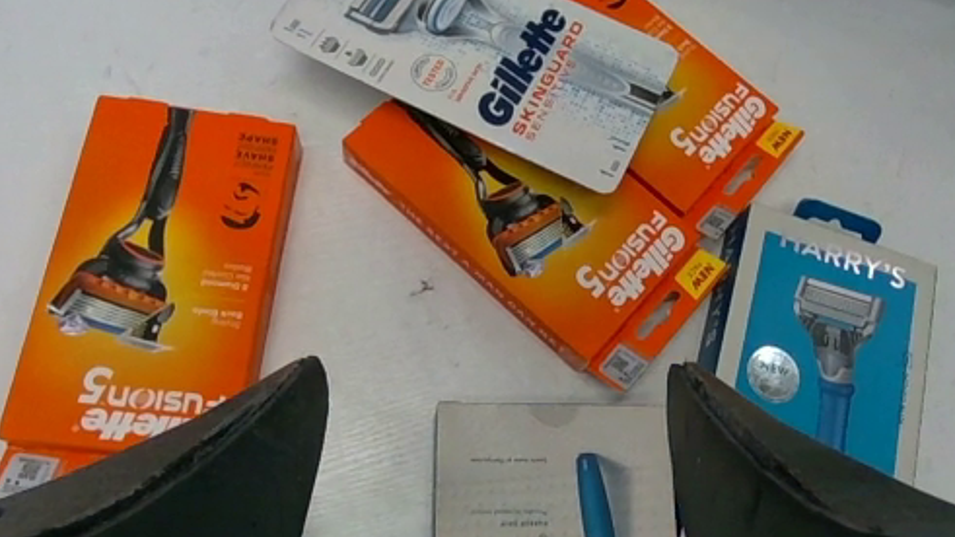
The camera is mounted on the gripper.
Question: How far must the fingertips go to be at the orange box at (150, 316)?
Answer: ~26.8cm

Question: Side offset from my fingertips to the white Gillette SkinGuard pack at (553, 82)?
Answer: Right: 1.6cm

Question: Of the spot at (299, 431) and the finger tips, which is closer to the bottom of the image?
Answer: The spot at (299, 431)

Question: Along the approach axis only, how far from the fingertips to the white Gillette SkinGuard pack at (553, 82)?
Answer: ~25.9cm

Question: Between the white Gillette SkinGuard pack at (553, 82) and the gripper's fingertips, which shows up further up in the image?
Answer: The white Gillette SkinGuard pack at (553, 82)

